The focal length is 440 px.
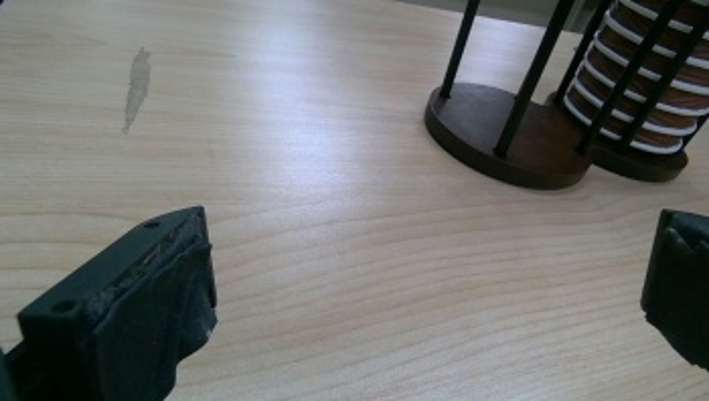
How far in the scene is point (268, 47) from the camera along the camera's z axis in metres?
0.309

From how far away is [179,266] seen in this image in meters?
0.075

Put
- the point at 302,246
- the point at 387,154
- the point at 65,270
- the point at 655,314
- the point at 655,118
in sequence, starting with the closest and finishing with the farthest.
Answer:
the point at 655,314
the point at 65,270
the point at 302,246
the point at 387,154
the point at 655,118

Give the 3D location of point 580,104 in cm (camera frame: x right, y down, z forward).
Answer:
(15.4, -6.6, 29.1)

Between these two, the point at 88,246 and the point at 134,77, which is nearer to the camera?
the point at 88,246

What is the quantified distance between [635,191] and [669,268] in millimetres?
222

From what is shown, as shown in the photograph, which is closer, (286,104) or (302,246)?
(302,246)

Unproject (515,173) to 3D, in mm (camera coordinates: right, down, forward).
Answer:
(88, -15, 234)

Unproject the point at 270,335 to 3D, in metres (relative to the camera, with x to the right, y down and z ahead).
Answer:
(-0.026, 0.042, 0.136)

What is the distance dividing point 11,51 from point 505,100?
0.932ft

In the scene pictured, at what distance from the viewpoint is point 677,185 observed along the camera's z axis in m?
0.286

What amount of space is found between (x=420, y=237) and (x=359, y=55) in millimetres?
198

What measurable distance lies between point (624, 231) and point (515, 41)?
1.057 feet

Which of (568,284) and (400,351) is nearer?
(400,351)

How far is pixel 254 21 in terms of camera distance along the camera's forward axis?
0.344 m

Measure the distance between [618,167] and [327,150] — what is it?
192 mm

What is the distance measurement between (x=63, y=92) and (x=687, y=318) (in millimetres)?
252

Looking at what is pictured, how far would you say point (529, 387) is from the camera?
0.140 metres

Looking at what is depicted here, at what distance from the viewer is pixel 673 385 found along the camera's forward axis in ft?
0.497

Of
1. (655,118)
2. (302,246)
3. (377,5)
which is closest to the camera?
(302,246)

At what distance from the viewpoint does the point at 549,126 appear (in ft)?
0.923

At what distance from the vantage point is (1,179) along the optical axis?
164mm

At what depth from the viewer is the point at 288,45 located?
322 mm
